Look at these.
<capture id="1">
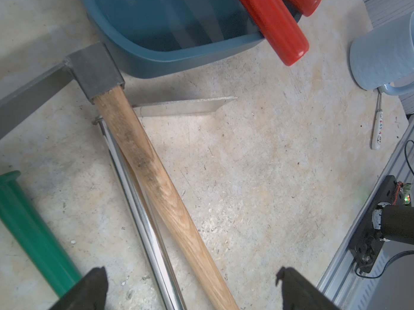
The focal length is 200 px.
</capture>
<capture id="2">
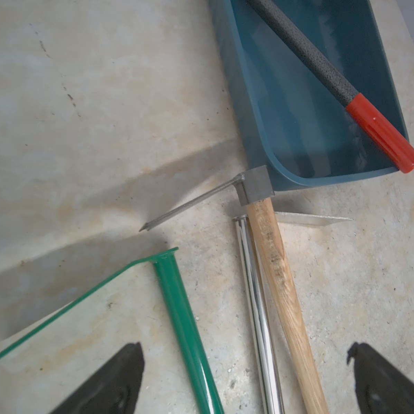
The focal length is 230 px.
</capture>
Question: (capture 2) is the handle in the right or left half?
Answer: right

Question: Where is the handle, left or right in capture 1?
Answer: left

